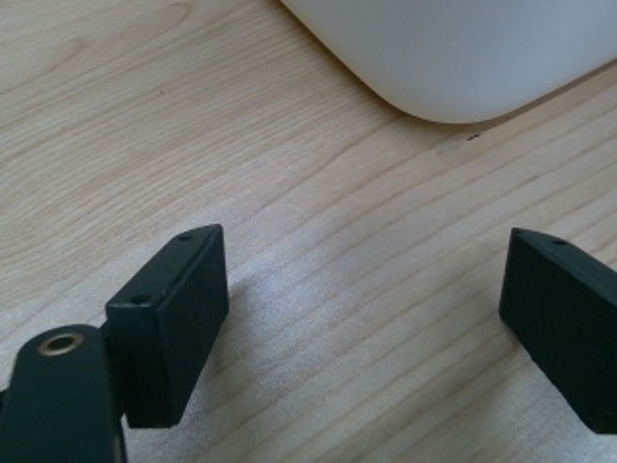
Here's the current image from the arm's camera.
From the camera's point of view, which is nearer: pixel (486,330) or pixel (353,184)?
Pixel (486,330)
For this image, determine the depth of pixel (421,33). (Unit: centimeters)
10.1 centimeters
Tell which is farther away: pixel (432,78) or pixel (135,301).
Pixel (432,78)
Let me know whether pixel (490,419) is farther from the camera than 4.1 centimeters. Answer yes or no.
Yes
